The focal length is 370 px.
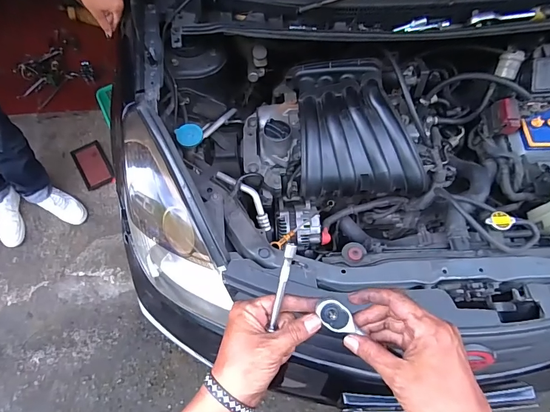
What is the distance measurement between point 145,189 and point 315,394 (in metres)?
0.78

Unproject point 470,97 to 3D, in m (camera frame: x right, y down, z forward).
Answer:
(0.576, -0.322, 1.124)

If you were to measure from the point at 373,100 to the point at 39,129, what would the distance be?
168.2 cm

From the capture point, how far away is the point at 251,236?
812mm

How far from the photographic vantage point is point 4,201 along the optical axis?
146.6cm

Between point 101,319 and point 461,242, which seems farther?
point 101,319

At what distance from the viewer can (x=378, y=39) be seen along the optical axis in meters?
0.84

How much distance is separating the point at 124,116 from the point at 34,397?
121.2 cm

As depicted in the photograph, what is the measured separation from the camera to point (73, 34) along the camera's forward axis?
202.8 centimetres

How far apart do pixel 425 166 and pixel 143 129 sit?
67.3cm

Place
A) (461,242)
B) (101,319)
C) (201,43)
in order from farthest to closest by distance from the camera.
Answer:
1. (101,319)
2. (201,43)
3. (461,242)

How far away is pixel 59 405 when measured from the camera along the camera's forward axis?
131.4cm

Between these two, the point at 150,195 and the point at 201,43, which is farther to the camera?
the point at 201,43

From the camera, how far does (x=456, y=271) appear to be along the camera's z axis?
0.80m

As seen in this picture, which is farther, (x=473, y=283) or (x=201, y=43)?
(x=201, y=43)

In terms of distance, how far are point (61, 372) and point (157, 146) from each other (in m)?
1.13

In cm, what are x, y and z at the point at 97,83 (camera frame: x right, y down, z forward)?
(-95.4, -66.1, 191.3)

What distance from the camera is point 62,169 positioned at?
172.8 centimetres

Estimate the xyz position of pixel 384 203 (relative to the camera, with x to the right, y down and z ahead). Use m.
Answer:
(0.298, -0.008, 1.030)

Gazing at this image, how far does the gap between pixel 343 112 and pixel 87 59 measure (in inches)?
68.67

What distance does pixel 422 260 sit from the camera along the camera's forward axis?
800 millimetres

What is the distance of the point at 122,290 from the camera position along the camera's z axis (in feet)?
4.92

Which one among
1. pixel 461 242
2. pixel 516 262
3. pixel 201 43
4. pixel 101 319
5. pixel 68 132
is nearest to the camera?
pixel 516 262
